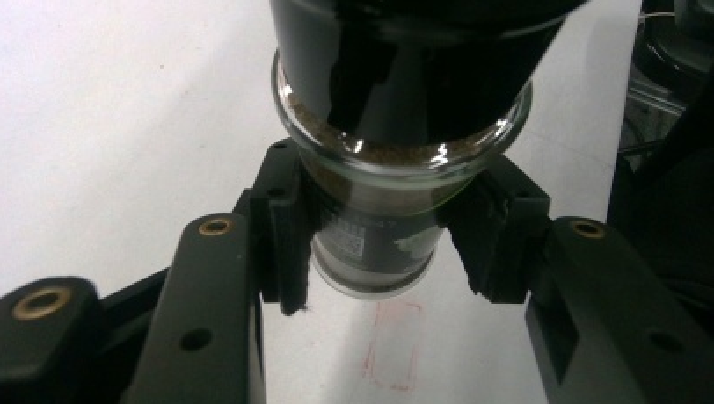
Q: I want to know how far the jar at pixel (x=375, y=248) is from pixel (x=101, y=101).
A: 24.0 centimetres
Q: need distance pixel (x=306, y=220) to pixel (x=190, y=116)
A: 19.0 centimetres
Q: distance camera the jar at pixel (x=375, y=248)
A: 10.3 centimetres
Q: Between pixel (x=568, y=225) and pixel (x=108, y=311), how far is it?
A: 9.0 centimetres
Q: Measure the straight-line distance from pixel (x=220, y=39) to pixel (x=294, y=209).
A: 24.7 centimetres
